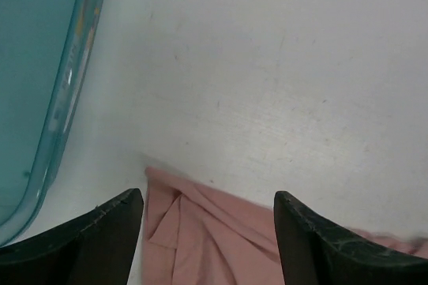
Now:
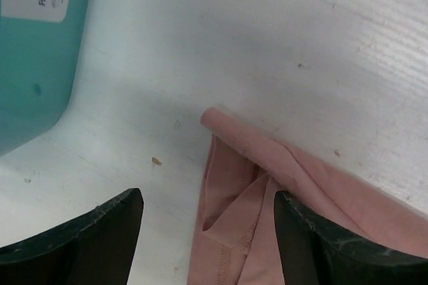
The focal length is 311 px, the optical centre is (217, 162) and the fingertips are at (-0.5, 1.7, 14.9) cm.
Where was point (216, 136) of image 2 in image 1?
[152, 180]
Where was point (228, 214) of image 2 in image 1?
[162, 223]
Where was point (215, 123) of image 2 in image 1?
[152, 172]
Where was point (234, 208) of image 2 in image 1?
[165, 221]
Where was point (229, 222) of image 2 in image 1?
[163, 228]
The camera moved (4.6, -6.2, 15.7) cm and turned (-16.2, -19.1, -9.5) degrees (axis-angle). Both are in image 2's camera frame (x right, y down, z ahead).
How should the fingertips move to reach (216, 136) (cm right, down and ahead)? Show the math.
In image 1: (152, 180)
Lens distortion: small
With the camera's turn undone = (152, 180) rotated by (16.2, 19.1, 9.5) degrees = (262, 88)
Disparity in y = 88 - 136 = -48 px
Pixels from centre = 88 - 162 = -74 px
Depth = (focal length · move down - pixels from centre · move ahead) / disparity = (311 · (-6.2) - (-74) · 15.7) / (-48) = (-1928.2 - (-1161.8)) / (-48) = -766.4 / (-48) = 16.0 cm
Right of the camera = (x - centre x) · depth / focal length = (216 - 217) · 16.0 / 311 = -0.1 cm
Down from the camera = (y - centre y) · depth / focal length = (136 - 162) · 16.0 / 311 = -1.3 cm
Offset = (right, down, depth) - fingertips = (-0.1, -1.3, 16.0) - (-0.5, 1.7, 14.9) = (0.4, -3.0, 1.1) cm
Would closing now pinch that exact spot? no
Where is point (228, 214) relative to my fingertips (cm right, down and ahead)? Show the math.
In image 1: (162, 223)
Lens distortion: small
With the camera's turn undone = (162, 223) rotated by (16.2, 19.1, 9.5) degrees = (265, 133)
Disparity in y = 133 - 214 = -81 px
Pixels from centre = 133 - 162 = -29 px
Depth = (focal length · move down - pixels from centre · move ahead) / disparity = (311 · (-6.2) - (-29) · 15.7) / (-81) = (-1928.2 - (-455.3)) / (-81) = -1472.9 / (-81) = 18.2 cm
Right of the camera = (x - centre x) · depth / focal length = (228 - 217) · 18.2 / 311 = 0.6 cm
Down from the camera = (y - centre y) · depth / focal length = (214 - 162) · 18.2 / 311 = 3.0 cm
Offset = (right, down, depth) - fingertips = (0.6, 3.0, 18.2) - (-0.5, 1.7, 14.9) = (1.1, 1.3, 3.3) cm
Would closing now pinch that exact spot? no
